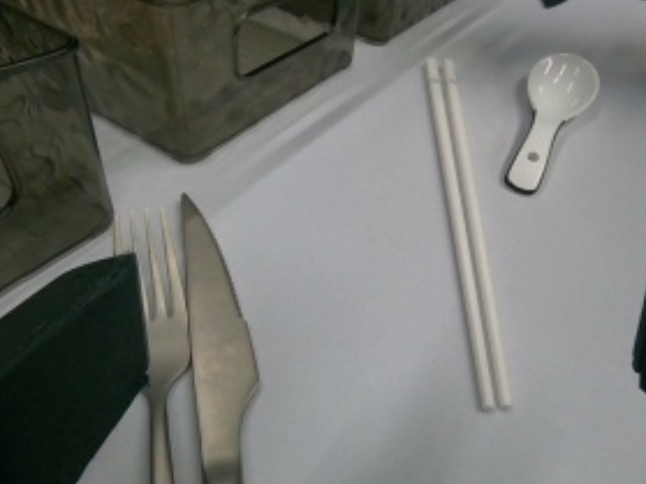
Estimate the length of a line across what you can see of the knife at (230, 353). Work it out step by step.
Real span ≈ 2.0 cm
Edges: (194, 357), (254, 352)
Apparent span = √((254 − 194)² + (357 − 352)²) = 60 px
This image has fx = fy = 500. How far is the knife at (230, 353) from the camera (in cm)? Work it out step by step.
Distance from the camera = focal length × real span / apparent span = 500 × 2.0 / 60 = 16.7 cm
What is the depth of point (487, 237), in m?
0.230
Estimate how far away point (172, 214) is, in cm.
21.9
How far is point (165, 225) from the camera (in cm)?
21.2
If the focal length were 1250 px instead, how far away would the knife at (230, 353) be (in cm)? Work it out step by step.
Distance from the camera = focal length × real span / apparent span = 1250 × 2.0 / 60 = 41.7 cm
